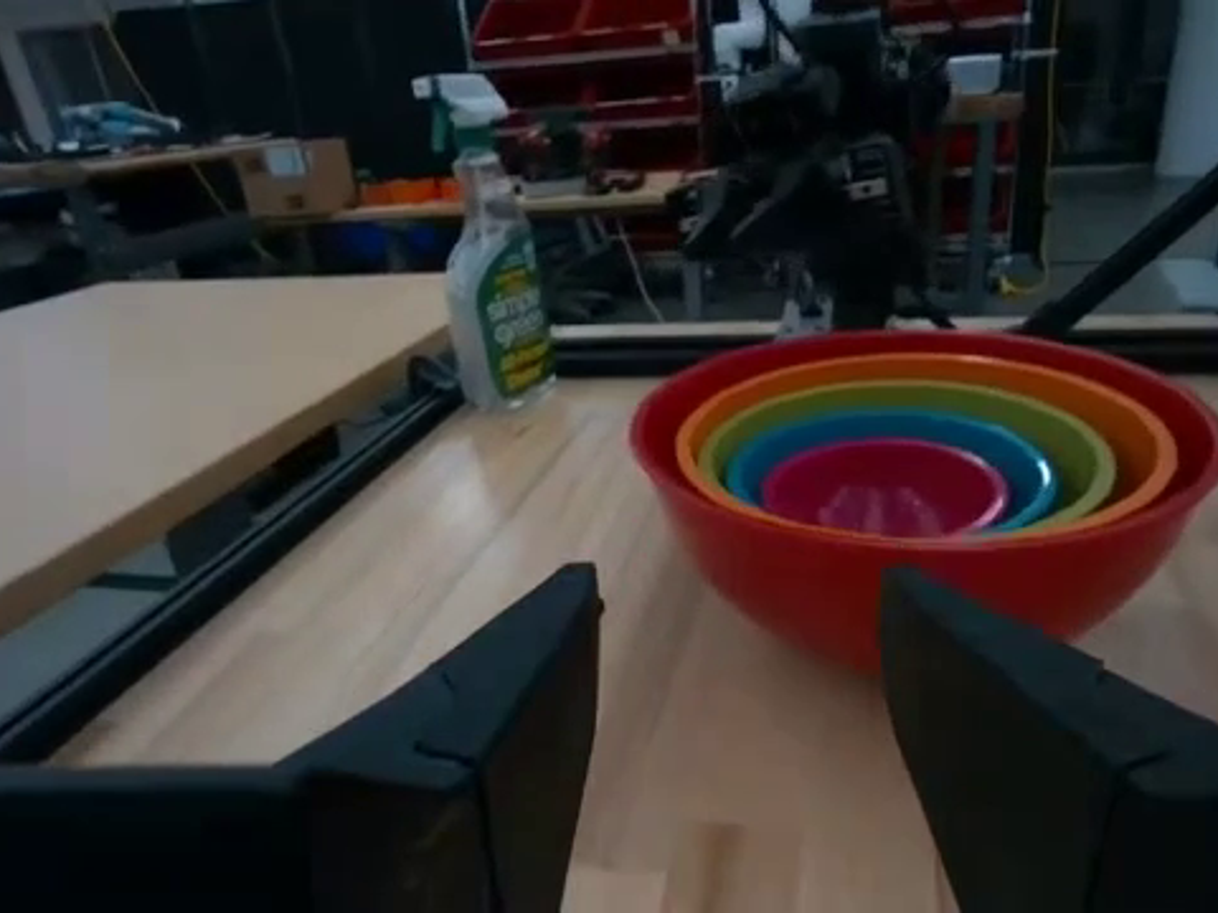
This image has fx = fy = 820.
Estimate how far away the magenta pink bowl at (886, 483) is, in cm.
40.0
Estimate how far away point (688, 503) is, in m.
0.323
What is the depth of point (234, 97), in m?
4.672
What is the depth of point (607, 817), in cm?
31.9
